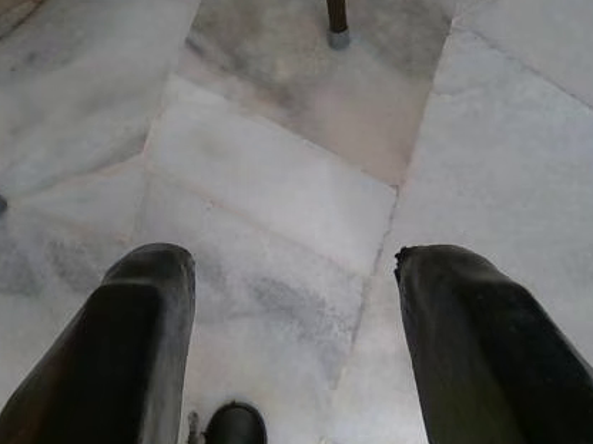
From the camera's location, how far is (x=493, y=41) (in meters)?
0.720

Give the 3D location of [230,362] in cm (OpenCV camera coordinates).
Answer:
(-7.5, 15.8, 64.3)

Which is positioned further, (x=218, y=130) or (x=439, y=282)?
(x=218, y=130)

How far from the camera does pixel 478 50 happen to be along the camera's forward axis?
716mm

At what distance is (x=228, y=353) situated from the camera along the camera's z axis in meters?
0.645

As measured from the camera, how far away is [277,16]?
712 mm

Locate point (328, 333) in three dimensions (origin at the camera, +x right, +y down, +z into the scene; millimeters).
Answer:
(35, 127, 652)

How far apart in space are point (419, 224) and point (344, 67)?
211 mm

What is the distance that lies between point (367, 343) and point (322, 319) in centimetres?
5.6

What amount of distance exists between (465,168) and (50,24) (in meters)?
0.539

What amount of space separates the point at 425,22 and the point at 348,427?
49.3cm

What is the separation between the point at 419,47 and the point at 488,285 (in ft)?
2.246

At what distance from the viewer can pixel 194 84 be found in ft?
2.280

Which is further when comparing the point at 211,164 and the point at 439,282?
the point at 211,164

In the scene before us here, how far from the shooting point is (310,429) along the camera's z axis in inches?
25.03

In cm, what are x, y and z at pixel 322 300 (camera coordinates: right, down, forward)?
(2.9, 9.0, 65.8)

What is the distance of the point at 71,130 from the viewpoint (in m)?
0.681

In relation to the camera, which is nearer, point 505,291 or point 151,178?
point 505,291

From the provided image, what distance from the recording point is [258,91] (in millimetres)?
696

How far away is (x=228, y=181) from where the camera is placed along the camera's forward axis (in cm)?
67.6

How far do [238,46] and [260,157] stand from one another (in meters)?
0.144
